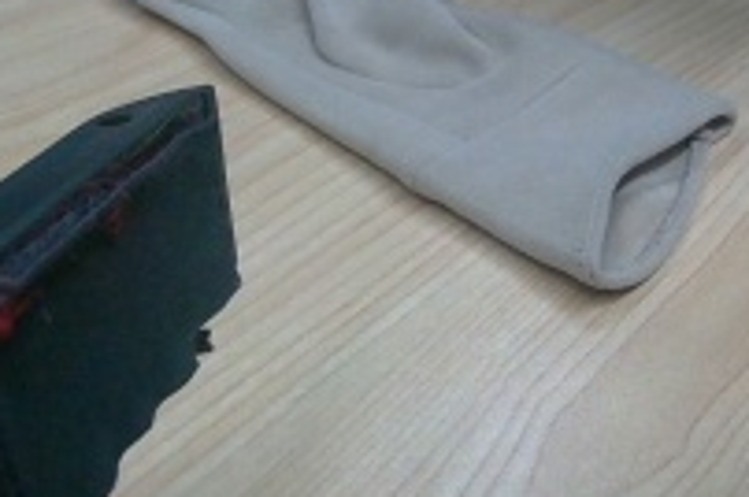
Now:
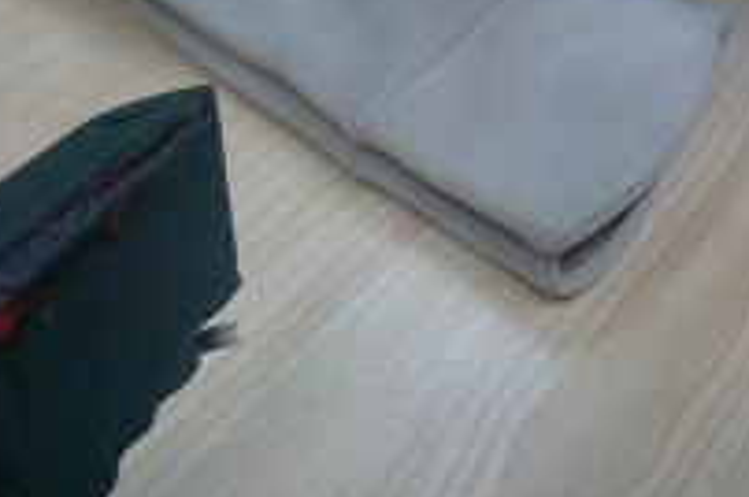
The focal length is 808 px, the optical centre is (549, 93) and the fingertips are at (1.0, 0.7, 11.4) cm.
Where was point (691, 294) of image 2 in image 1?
[717, 310]
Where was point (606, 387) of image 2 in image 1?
[636, 384]
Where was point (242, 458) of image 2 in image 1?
[298, 429]
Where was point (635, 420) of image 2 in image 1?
[663, 414]
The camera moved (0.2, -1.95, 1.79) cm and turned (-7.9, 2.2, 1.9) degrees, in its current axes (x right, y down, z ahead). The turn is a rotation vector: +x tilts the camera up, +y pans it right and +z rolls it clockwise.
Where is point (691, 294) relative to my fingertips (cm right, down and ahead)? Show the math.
In image 1: (717, 310)
Lens distortion: small
With the camera's turn undone = (717, 310) rotated by (7.9, -2.2, -1.9) degrees = (686, 188)
Parallax in y = 188 - 294 = -106 px
Pixels from centre = 188 - 93 = 95 px
Depth = (focal length * move down - pixels from centre * move ahead) / parallax = (808 * (-1.95) - 95 * 1.79) / (-106) = (-1575.6 - 170.05) / (-106) = -1745.65 / (-106) = 16.5 cm
Right of the camera = (x - centre x) * depth / focal length = (691 - 549) * 16.5 / 808 = 2.9 cm
Down from the camera = (y - centre y) * depth / focal length = (294 - 93) * 16.5 / 808 = 4.1 cm
Offset = (right, down, depth) - fingertips = (2.9, 4.1, 16.5) - (1.0, 0.7, 11.4) = (1.9, 3.4, 5.1) cm
Is that point where the fingertips would close? no
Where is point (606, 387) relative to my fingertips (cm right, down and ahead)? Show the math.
In image 1: (636, 384)
Lens distortion: small
With the camera's turn undone = (636, 384) rotated by (7.9, -2.2, -1.9) degrees = (609, 260)
Parallax in y = 260 - 387 = -127 px
Pixels from centre = 260 - 93 = 167 px
Depth = (focal length * move down - pixels from centre * move ahead) / parallax = (808 * (-1.95) - 167 * 1.79) / (-127) = (-1575.6 - 298.93) / (-127) = -1874.53 / (-127) = 14.8 cm
Right of the camera = (x - centre x) * depth / focal length = (606 - 549) * 14.8 / 808 = 1.0 cm
Down from the camera = (y - centre y) * depth / focal length = (387 - 93) * 14.8 / 808 = 5.4 cm
Offset = (right, down, depth) - fingertips = (1.0, 5.4, 14.8) - (1.0, 0.7, 11.4) = (0.0, 4.7, 3.4) cm
Is that point where the fingertips would close? no
